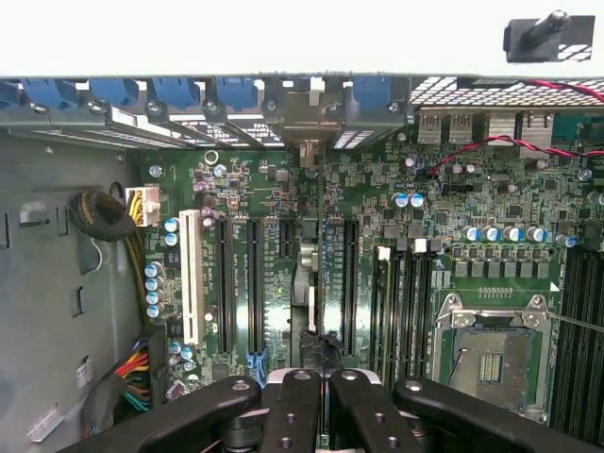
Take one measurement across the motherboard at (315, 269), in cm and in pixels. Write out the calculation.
Actual size ≈ 27.4 cm
Endpoints: (146, 259), (564, 284)
Apparent size = √((564 − 146)² + (284 − 259)²) = 419 px
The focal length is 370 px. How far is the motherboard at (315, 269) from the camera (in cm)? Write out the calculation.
Depth = focal length × actual size / apparent size = 370 × 27.4 / 419 = 24.2 cm
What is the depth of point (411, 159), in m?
0.220
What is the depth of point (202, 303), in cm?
24.6
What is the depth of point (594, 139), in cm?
22.4
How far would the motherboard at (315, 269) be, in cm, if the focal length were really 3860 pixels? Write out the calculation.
Depth = focal length × actual size / apparent size = 3860 × 27.4 / 419 = 252.4 cm
